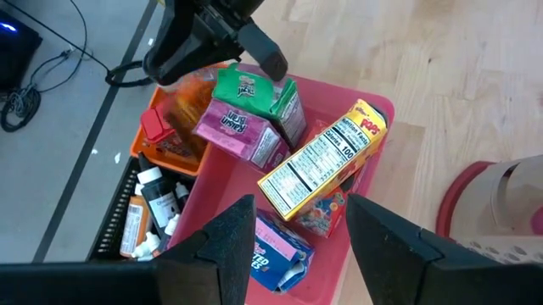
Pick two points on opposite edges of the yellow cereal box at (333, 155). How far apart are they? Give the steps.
True size ≈ 12.6 cm
Edge pixels: (272, 205), (384, 114)
Size in the image = sqrt((384 - 272)^2 + (205 - 114)^2) = 144 px
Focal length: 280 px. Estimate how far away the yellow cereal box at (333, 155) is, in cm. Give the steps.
Distance from the camera = focal length * true size / size in the image = 280 * 12.6 / 144 = 24.5 cm
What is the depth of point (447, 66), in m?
0.350
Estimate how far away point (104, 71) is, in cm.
162.7
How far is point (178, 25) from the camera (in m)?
0.258
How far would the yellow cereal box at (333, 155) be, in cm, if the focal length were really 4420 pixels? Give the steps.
Distance from the camera = focal length * true size / size in the image = 4420 * 12.6 / 144 = 386.8 cm
